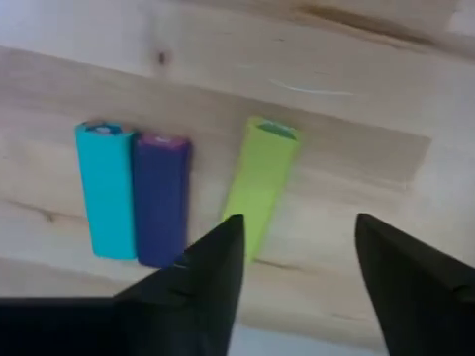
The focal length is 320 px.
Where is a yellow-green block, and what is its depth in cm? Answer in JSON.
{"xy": [273, 139], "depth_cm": 14.0}
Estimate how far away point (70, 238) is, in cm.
19.3
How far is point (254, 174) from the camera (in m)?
0.149
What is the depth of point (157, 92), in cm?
14.4
